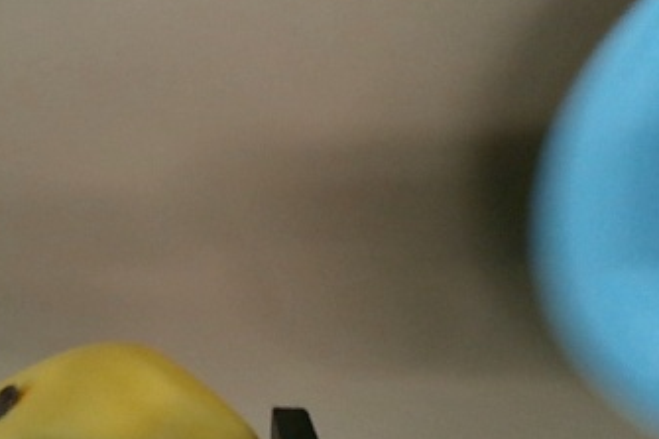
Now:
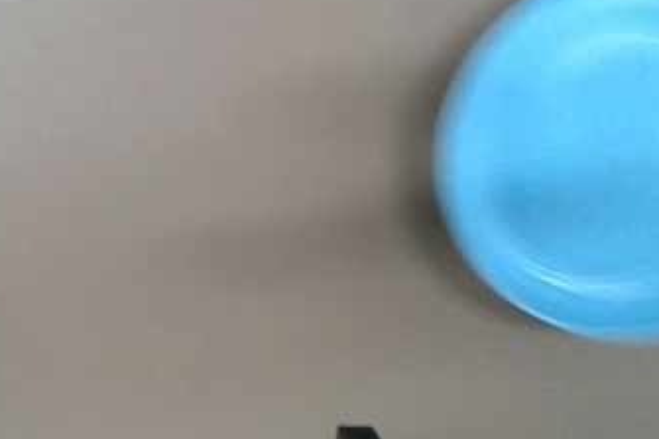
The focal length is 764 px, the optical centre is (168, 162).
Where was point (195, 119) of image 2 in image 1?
[119, 30]
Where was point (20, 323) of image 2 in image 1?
out of view
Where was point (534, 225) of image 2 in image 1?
out of view
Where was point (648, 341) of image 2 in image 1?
out of view
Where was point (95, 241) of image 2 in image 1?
out of view
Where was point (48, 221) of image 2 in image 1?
out of view
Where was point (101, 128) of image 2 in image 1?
out of view
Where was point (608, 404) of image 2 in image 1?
out of view
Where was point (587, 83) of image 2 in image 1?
out of view
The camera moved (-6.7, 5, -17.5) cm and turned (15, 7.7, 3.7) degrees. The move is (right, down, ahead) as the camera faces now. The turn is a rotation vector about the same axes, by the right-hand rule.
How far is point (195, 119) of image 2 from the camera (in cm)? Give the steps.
Same point in image 1: (119, 30)
Lens distortion: small
With the camera's turn undone = (119, 30) rotated by (-15, -7.7, -3.7) degrees = (13, 238)
Shift in x = 13 - 195 = -182 px
Pixels from centre = 13 - 168 = -155 px
Depth = (focal length * move right - pixels from centre * move ahead) / shift = (764 * (-6.7) - (-155) * (-17.5)) / (-182) = (-5118.8 - 2712.5) / (-182) = -7831.3 / (-182) = 43.0 cm
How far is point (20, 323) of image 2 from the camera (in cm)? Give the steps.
Same point in image 1: out of view, so can't triangulate
Depth ~ 46.5 cm
